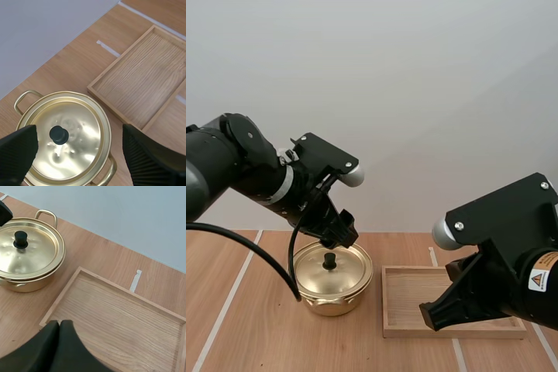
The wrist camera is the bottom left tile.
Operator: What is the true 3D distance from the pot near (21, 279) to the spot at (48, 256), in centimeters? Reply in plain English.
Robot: Straight-line distance, the pot near (21, 279) to the spot at (48, 256): 7.4 centimeters.
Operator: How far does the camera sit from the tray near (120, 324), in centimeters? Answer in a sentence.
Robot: In camera coordinates, the tray near (120, 324) has a depth of 39.0 centimeters.
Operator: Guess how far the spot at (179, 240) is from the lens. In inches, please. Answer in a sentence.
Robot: The spot at (179, 240) has a depth from the camera of 18.0 inches.
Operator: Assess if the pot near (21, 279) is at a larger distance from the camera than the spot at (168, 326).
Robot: Nope
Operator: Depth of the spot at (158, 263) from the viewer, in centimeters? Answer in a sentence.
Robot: The camera sees the spot at (158, 263) at a depth of 52.2 centimeters.
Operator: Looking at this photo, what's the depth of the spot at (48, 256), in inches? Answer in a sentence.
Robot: The distance between the lens and the spot at (48, 256) is 14.8 inches.
